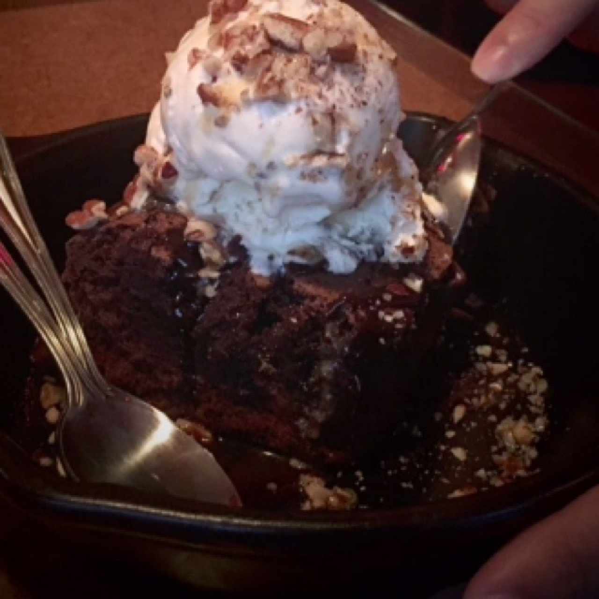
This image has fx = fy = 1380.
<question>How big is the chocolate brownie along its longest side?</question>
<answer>I'd put the chocolate brownie at 9.3cm.</answer>
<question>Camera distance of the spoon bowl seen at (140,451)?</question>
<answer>The spoon bowl seen at (140,451) sits about 35.0cm away.</answer>
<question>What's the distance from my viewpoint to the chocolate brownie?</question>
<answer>I'd say 36.1cm.</answer>
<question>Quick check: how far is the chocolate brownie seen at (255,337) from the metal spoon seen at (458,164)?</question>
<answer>roughly 10.1cm</answer>
